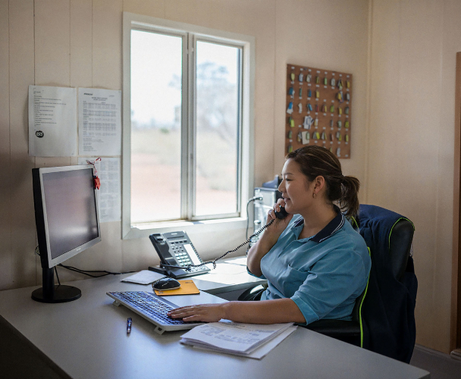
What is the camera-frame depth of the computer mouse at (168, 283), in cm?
188.5
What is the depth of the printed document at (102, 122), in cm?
224.2
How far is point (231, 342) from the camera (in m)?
1.32
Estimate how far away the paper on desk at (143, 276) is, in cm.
211.7
